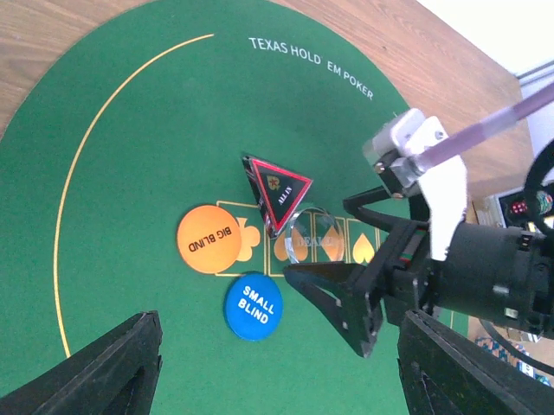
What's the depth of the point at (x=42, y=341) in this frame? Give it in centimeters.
17.9 centimeters from the camera.
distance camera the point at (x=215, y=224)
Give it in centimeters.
The camera is 24.6 centimeters from the point at (x=215, y=224).
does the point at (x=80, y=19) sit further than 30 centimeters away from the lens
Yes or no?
no
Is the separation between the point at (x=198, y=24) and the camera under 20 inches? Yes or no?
yes
